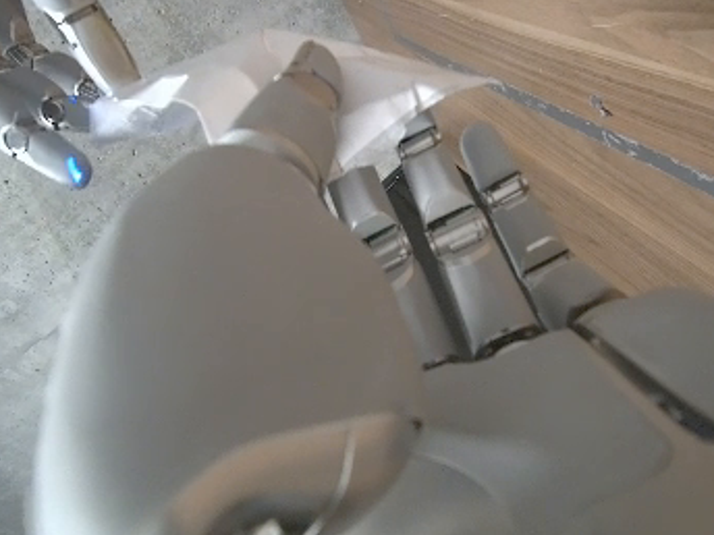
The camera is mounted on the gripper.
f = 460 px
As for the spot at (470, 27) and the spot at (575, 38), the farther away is the spot at (470, 27).
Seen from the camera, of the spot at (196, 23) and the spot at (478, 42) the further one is the spot at (196, 23).
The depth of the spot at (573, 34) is 12.8 in.
